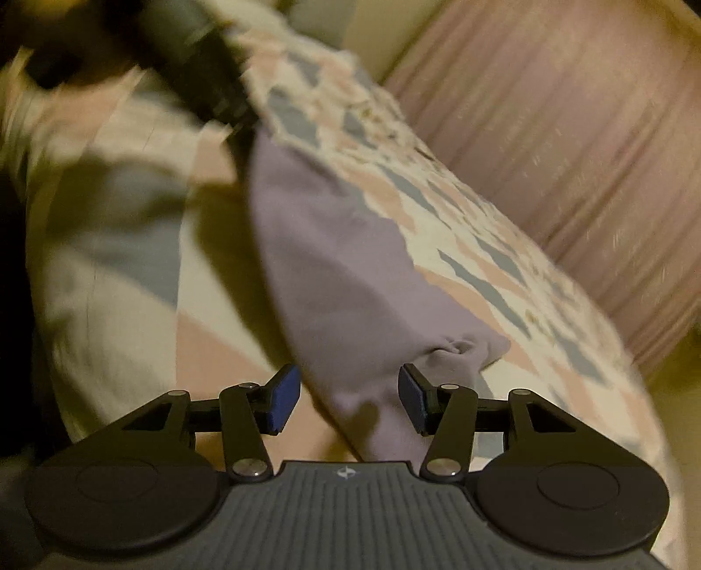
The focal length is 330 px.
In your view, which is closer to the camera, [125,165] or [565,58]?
[125,165]

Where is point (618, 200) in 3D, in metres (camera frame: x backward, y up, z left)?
(-1.369, 0.576, -1.598)

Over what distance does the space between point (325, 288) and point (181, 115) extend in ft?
1.122

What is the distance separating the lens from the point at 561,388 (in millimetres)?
393

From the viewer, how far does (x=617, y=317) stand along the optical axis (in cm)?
155.7

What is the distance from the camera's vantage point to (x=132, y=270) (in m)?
0.167

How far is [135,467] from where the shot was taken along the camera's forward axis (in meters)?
0.048

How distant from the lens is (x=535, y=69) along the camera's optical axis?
138.7 centimetres

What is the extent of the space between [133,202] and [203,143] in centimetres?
14.7

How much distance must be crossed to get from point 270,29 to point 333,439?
4.321 feet

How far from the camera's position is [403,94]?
1.865 m

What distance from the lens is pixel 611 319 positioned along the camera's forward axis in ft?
5.195

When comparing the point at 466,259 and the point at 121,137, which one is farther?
the point at 466,259

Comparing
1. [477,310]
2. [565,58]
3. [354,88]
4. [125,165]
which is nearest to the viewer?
[125,165]

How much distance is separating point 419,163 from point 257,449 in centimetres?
113.5

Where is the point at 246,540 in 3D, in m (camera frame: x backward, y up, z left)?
(-0.038, -0.037, 0.015)

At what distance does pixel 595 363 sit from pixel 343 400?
68.5 centimetres

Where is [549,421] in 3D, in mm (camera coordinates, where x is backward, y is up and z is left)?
(-72, -33, -55)

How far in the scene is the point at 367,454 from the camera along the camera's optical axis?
144 mm

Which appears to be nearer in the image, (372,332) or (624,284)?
(372,332)

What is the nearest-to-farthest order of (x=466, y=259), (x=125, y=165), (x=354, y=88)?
1. (x=125, y=165)
2. (x=466, y=259)
3. (x=354, y=88)

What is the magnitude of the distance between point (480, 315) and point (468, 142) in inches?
71.95

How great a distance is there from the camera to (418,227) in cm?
52.4
